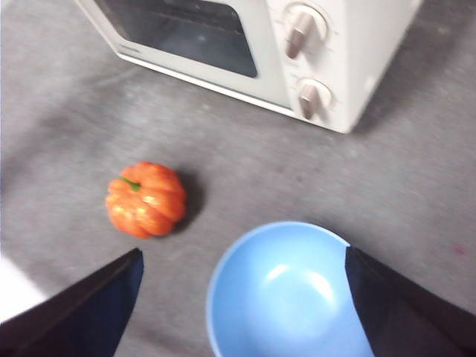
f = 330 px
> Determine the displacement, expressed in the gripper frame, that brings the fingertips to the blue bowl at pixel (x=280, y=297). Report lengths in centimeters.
right by 3.2 centimetres; down by 14.2 centimetres; forward by 14.2 centimetres
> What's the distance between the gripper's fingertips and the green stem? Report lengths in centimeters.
25.4 centimetres
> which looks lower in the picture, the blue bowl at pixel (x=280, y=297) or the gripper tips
the blue bowl at pixel (x=280, y=297)
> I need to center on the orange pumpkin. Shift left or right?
left
